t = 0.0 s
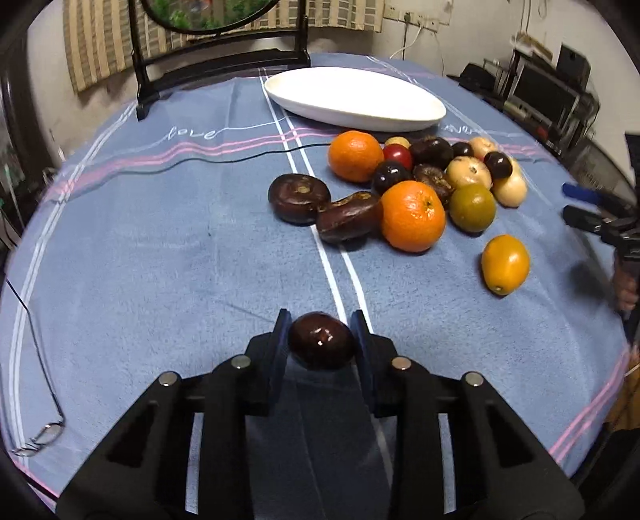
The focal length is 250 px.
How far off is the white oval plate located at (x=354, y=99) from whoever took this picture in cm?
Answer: 31.7
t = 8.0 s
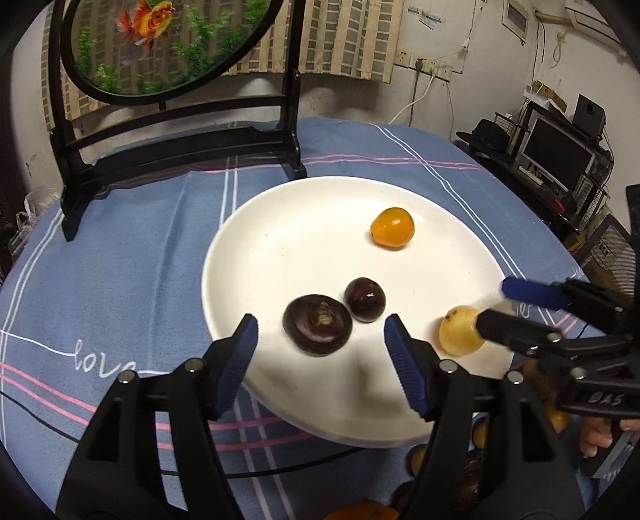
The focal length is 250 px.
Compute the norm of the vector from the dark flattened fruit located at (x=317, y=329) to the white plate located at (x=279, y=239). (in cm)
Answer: 10.4
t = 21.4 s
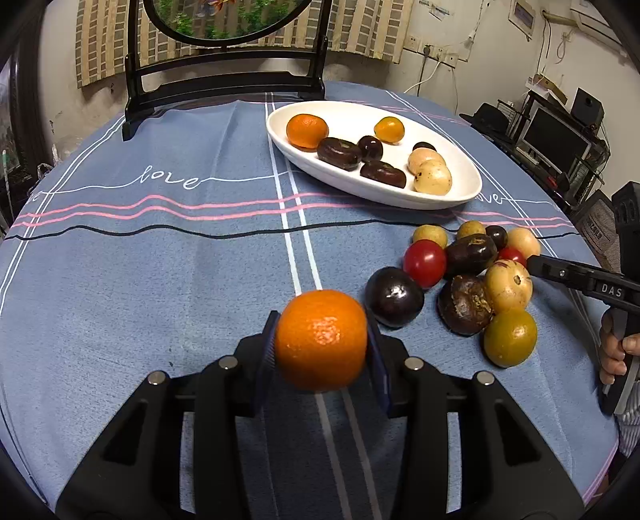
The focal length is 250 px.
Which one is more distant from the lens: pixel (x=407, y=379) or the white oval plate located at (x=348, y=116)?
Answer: white oval plate located at (x=348, y=116)
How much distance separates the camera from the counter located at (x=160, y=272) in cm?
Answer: 13.5
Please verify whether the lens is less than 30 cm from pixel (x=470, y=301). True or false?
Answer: True
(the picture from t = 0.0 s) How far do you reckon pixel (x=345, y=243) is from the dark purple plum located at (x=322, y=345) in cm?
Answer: 7.6
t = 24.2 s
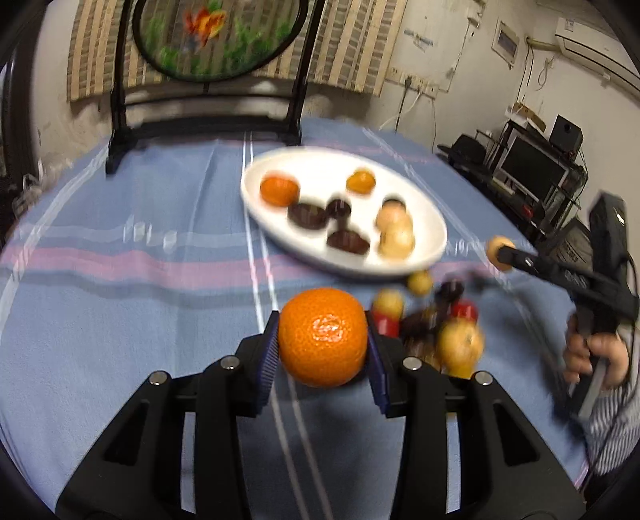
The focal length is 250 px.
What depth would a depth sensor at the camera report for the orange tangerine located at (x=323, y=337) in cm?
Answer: 9.1
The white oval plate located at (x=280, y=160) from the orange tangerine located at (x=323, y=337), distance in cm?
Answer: 29.3
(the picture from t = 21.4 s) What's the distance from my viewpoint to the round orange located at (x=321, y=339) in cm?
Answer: 8.9
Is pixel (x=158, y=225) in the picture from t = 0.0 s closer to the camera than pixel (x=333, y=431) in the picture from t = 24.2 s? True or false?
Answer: False
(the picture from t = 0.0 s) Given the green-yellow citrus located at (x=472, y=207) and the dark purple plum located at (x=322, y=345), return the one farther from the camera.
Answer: green-yellow citrus
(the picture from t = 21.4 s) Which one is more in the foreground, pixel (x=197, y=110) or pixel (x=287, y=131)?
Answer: pixel (x=287, y=131)
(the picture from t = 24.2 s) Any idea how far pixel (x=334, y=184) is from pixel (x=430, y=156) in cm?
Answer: 38.9
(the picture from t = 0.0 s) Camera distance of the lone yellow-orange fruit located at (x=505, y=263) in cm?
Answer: 12.3
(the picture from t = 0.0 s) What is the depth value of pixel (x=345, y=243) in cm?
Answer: 15.9
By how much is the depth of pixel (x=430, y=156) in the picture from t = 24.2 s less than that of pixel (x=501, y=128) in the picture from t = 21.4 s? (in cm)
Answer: 31.2
